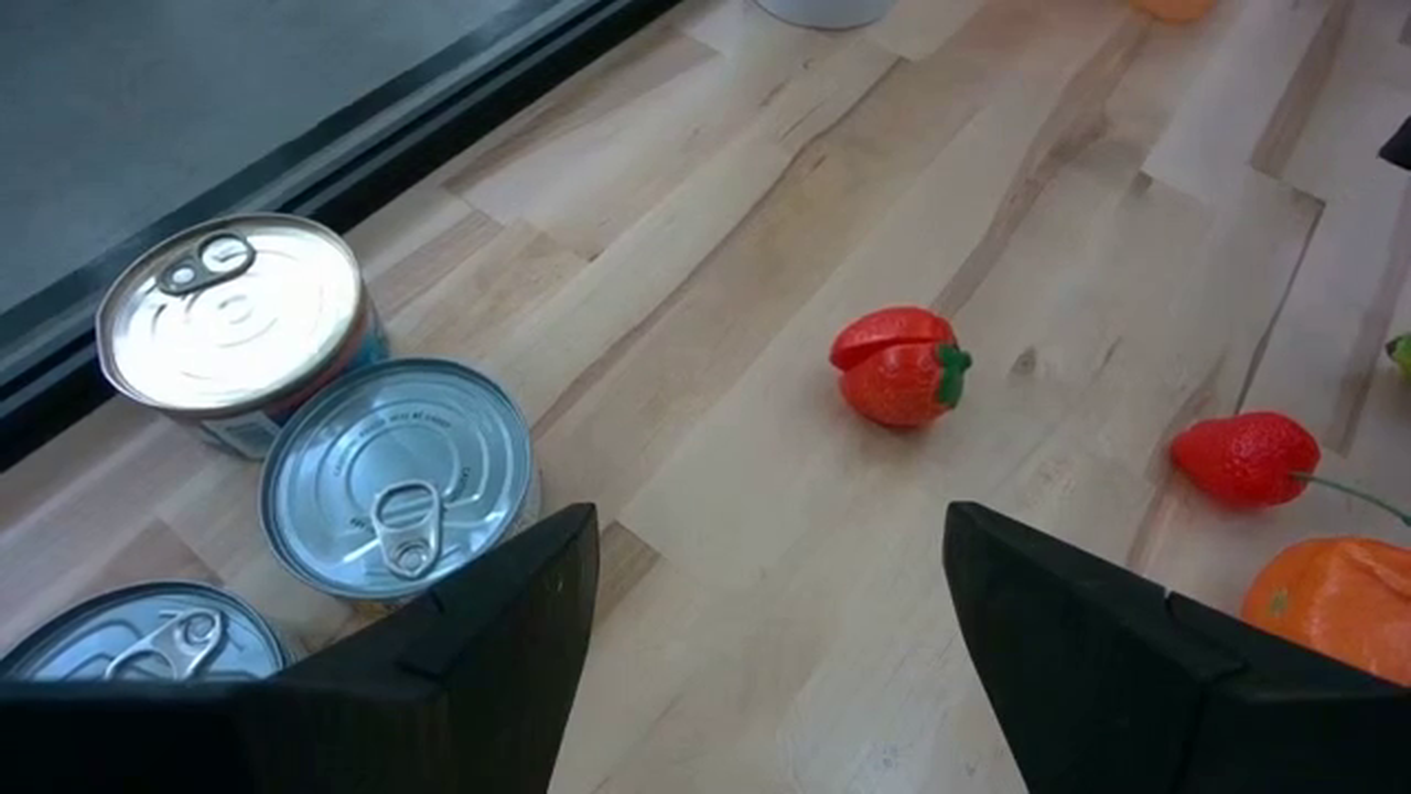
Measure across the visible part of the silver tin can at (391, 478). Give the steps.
Physical size ≈ 8.4 cm
Edge pixels: (274, 550), (512, 404)
Size in the image = √((512 - 274)² + (550 - 404)²) = 279 px
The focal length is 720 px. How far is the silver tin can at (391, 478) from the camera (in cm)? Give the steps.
Depth = focal length × physical size / size in the image = 720 × 8.4 / 279 = 21.7 cm
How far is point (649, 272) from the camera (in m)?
0.320
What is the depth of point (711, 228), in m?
0.336
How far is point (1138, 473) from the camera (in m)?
0.283
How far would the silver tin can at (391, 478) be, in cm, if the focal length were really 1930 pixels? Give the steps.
Depth = focal length × physical size / size in the image = 1930 × 8.4 / 279 = 58.1 cm
